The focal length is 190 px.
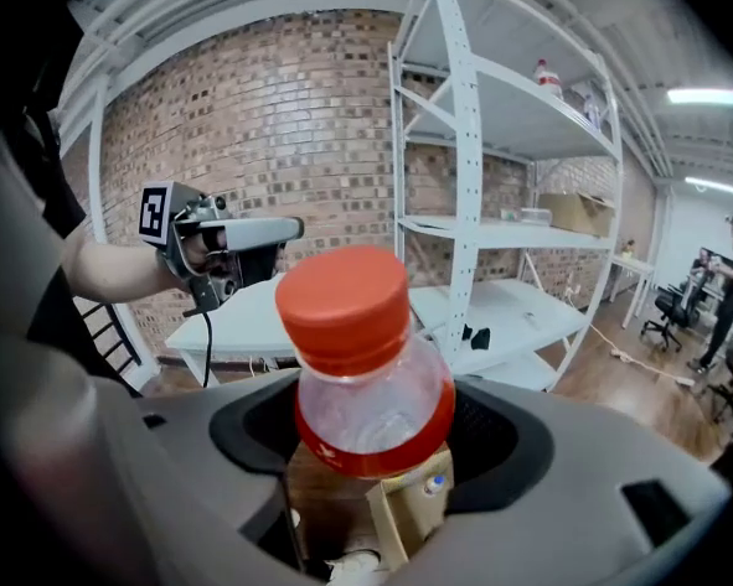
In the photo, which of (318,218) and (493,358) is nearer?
(493,358)

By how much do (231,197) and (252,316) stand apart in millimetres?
639

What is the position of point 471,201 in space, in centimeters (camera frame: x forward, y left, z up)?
(33.4, -22.3, 19.3)

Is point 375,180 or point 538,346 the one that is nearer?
point 538,346

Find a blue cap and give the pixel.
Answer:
(439, 481)

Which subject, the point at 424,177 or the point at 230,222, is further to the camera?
the point at 424,177

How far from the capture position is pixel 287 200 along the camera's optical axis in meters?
0.85

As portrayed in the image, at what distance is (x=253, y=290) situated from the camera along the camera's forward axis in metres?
1.04

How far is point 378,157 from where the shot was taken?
0.80m

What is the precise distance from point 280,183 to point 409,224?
67.5cm

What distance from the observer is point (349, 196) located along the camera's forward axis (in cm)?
86.9

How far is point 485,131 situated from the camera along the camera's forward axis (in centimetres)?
56.9

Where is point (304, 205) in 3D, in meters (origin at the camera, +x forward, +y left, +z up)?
(0.867, 0.318, 0.442)

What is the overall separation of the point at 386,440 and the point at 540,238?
60.1cm

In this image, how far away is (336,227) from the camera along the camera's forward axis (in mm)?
931

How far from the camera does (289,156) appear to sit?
2.481 feet

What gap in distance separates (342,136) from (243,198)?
0.60m

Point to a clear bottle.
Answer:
(372, 374)

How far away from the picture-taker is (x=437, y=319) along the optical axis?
80.8cm
